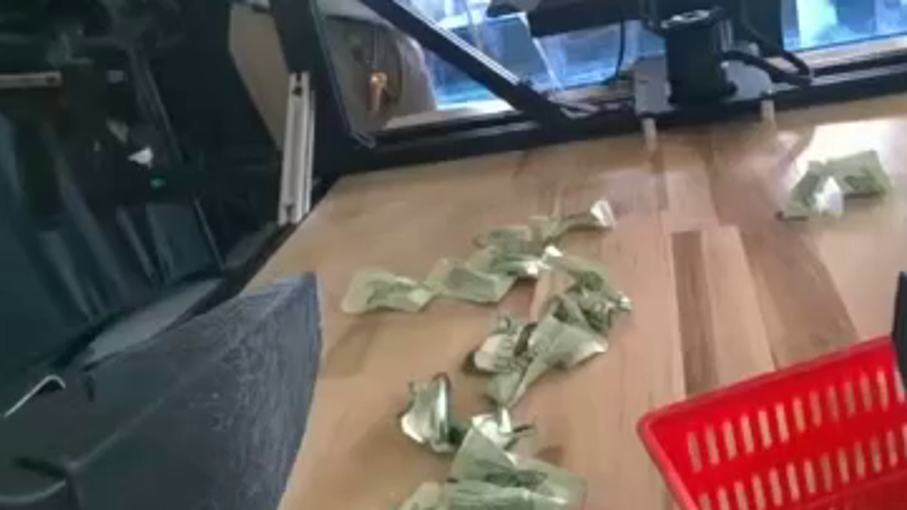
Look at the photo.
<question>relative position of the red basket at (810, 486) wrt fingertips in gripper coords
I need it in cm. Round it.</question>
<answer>9 centimeters to the right; 17 centimeters down; 15 centimeters forward</answer>
